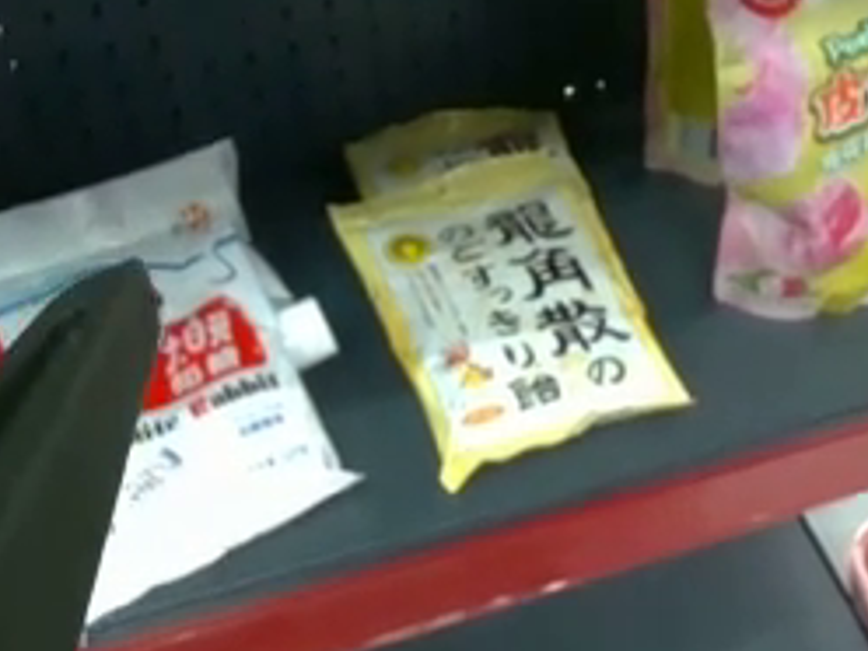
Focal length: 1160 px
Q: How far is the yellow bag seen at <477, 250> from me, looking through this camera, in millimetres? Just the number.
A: 615
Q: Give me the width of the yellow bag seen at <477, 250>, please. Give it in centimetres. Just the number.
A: 13.0
